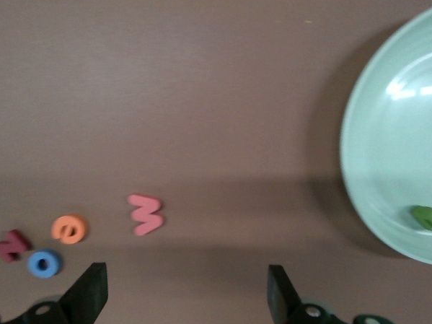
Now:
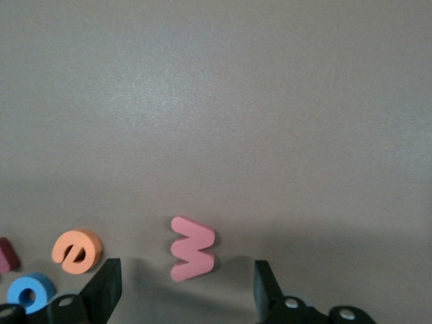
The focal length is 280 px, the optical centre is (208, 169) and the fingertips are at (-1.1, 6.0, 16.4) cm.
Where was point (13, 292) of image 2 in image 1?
[31, 264]
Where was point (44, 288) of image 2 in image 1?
[53, 257]
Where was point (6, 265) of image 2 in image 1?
[22, 246]
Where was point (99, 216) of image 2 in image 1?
[79, 202]
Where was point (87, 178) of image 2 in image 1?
[66, 178]
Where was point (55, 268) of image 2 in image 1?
[57, 243]
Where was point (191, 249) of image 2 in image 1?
[145, 213]
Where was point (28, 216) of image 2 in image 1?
[29, 211]
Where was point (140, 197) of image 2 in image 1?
[104, 185]
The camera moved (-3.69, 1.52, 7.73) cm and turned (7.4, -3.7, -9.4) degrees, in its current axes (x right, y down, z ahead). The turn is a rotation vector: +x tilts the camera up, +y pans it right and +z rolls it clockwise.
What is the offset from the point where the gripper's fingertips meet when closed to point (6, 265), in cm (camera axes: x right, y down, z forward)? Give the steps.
Same point in image 1: (22, 246)
Lens distortion: small, but the point shifts too little to triangulate reliably
Depth ≈ 16.6 cm
Right of the camera = (x - centre x) * depth / focal length = (6 - 208) * 16.6 / 280 = -12.0 cm
Down from the camera = (y - centre y) * depth / focal length = (265 - 169) * 16.6 / 280 = 5.7 cm
From the fingertips = (right, down, depth) - fingertips = (-12.0, 5.7, 16.6) - (-1.1, 6.0, 16.4) = (-10.9, -0.3, 0.2) cm
Between the fingers? no
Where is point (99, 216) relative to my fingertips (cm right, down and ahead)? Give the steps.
Same point in image 1: (79, 202)
Lens distortion: small
With the camera's turn undone = (79, 202) rotated by (-7.4, 3.7, 9.4) degrees = (92, 218)
Parallax in x = 92 - 99 = -7 px, too small to triangulate
Depth ≈ 16.9 cm
Right of the camera = (x - centre x) * depth / focal length = (99 - 208) * 16.9 / 280 = -6.6 cm
Down from the camera = (y - centre y) * depth / focal length = (216 - 169) * 16.9 / 280 = 2.8 cm
From the fingertips = (right, down, depth) - fingertips = (-6.6, 2.8, 16.9) - (-1.1, 6.0, 16.4) = (-5.5, -3.2, 0.5) cm
Between the fingers? no
